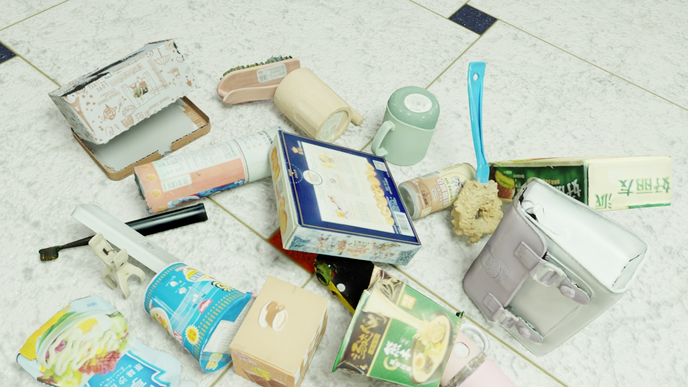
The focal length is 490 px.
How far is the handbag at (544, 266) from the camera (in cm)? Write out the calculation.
Endpoints: (594, 209), (514, 337)
Actual size ≈ 18.0 cm
Size in pixels = √((594 − 514)² + (337 − 209)²) = 151 px
Depth = focal length × actual size / size in pixels = 490 × 18.0 / 151 = 58.4 cm
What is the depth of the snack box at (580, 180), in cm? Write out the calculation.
Endpoints: (489, 178), (671, 175)
Actual size ≈ 24.5 cm
Size in pixels = √((671 − 489)² + (178 − 175)²) = 182 px
Depth = focal length × actual size / size in pixels = 490 × 24.5 / 182 = 66.0 cm
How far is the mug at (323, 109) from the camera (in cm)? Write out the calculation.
Endpoints: (282, 79), (342, 133)
Actual size ≈ 13.4 cm
Size in pixels = √((342 − 282)² + (133 − 79)²) = 81 px
Depth = focal length × actual size / size in pixels = 490 × 13.4 / 81 = 81.1 cm
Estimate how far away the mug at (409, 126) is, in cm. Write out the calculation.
Endpoints: (422, 87), (391, 163)
Actual size ≈ 12.8 cm
Size in pixels = √((422 − 391)² + (163 − 87)²) = 82 px
Depth = focal length × actual size / size in pixels = 490 × 12.8 / 82 = 76.5 cm
